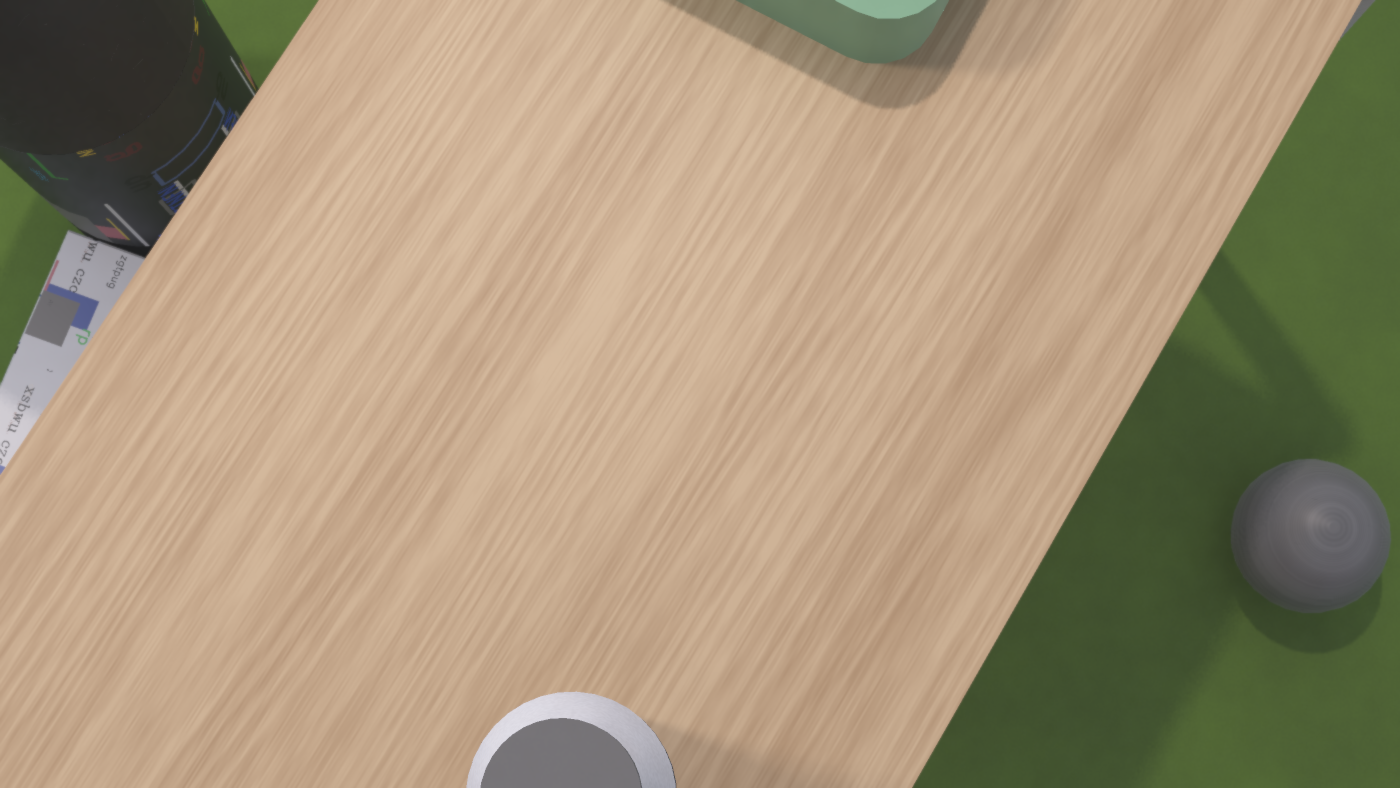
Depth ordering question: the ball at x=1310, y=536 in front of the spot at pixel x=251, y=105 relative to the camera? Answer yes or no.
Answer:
No.
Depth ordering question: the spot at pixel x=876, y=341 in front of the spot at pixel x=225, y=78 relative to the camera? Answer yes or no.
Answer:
Yes.
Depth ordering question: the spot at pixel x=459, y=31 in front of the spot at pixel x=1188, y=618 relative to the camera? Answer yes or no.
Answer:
Yes.
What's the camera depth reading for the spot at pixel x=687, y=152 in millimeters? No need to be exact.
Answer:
528mm.
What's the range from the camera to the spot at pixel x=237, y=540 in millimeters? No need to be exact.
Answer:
509mm.
